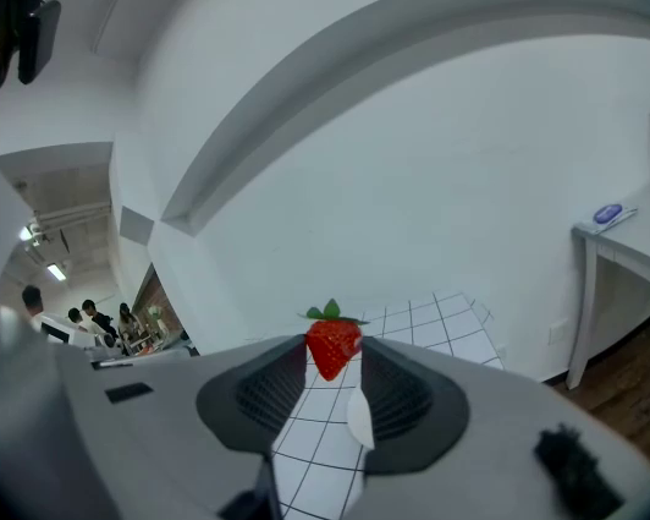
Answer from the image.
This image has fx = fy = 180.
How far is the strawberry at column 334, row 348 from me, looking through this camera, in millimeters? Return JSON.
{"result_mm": 109}

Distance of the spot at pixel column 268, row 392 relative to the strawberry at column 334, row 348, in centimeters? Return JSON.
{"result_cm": 4.7}

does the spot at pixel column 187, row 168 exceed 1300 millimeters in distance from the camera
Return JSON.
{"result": false}

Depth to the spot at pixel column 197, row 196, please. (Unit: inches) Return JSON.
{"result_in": 31.9}

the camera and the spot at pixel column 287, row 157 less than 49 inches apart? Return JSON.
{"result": true}

